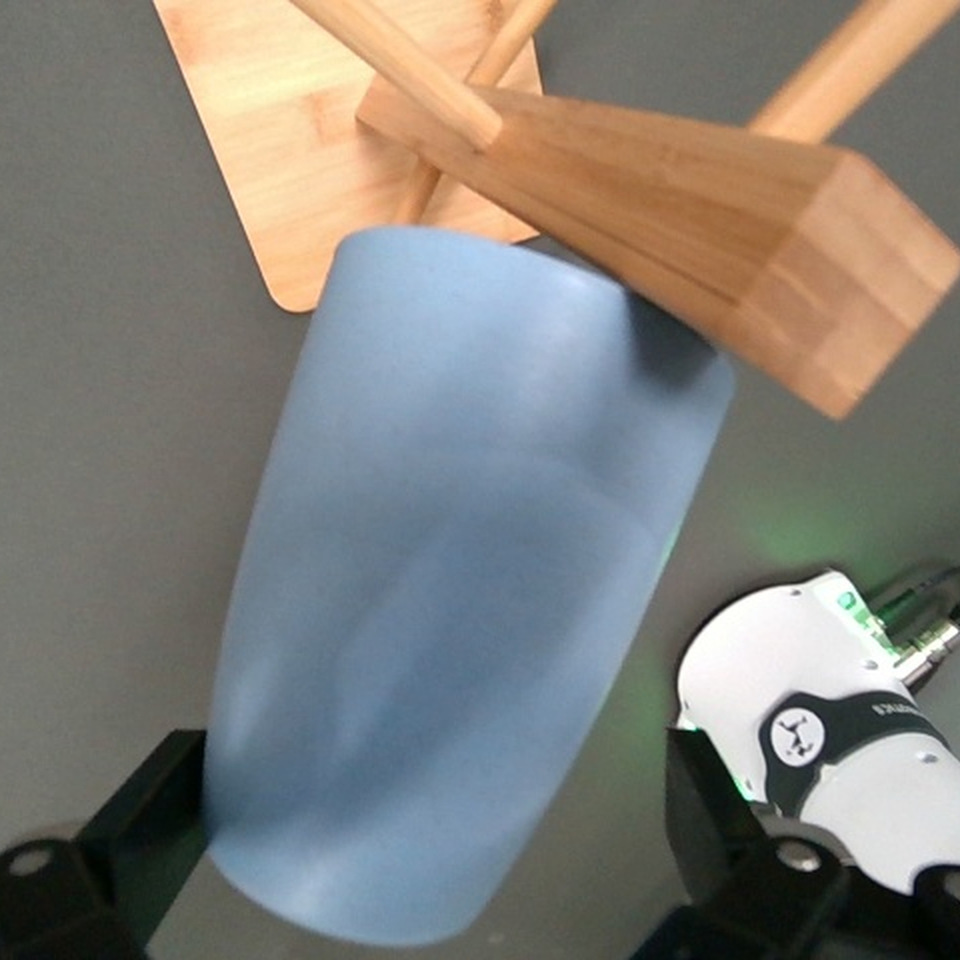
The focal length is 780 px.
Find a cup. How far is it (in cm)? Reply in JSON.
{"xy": [471, 581], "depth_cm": 11.5}
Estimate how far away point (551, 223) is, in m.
0.147
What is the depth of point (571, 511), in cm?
11.5
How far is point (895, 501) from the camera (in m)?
0.586
